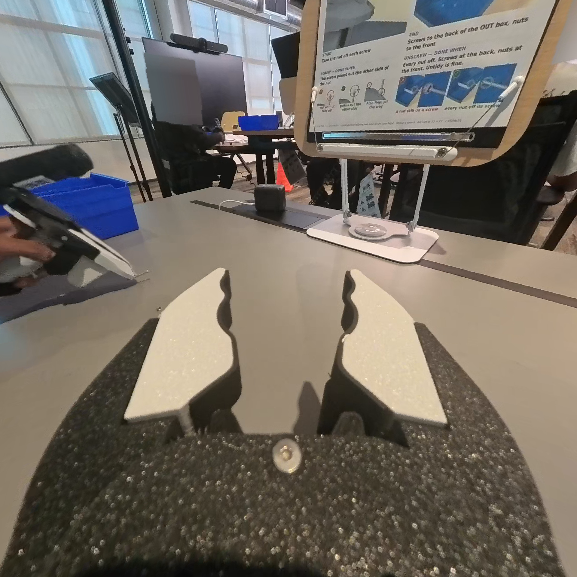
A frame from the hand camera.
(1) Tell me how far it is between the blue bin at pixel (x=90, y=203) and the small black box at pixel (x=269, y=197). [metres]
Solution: 0.37m
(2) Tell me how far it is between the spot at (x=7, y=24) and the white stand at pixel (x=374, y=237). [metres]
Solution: 5.61m
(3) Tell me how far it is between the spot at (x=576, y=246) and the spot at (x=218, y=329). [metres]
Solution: 3.05m
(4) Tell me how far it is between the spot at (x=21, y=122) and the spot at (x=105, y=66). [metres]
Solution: 1.53m
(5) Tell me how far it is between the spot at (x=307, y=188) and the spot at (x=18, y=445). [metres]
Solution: 4.24m
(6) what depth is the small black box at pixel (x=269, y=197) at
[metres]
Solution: 0.61m
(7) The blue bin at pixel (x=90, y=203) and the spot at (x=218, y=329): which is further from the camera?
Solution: the blue bin at pixel (x=90, y=203)
